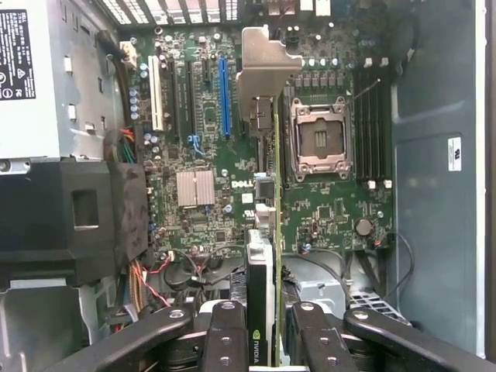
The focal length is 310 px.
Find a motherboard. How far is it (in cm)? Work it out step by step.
Pixel: (211, 170)
Opposite edges: (138, 149), (390, 127)
Span in pixels = √((390 - 138)² + (149 - 127)²) = 253 px
Physical span ≈ 31.1 cm
Depth = focal length × physical span / span in pixels = 310 × 31.1 / 253 = 38.1 cm
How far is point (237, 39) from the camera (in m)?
0.368
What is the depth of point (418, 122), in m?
0.330
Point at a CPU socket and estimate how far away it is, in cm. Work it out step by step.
Pixel: (319, 128)
Opposite edges: (318, 106), (322, 173)
Span in pixels = √((322 - 318)² + (173 - 106)²) = 67 px
Physical span ≈ 8.3 cm
Depth = focal length × physical span / span in pixels = 310 × 8.3 / 67 = 38.4 cm
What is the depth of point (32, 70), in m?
0.223
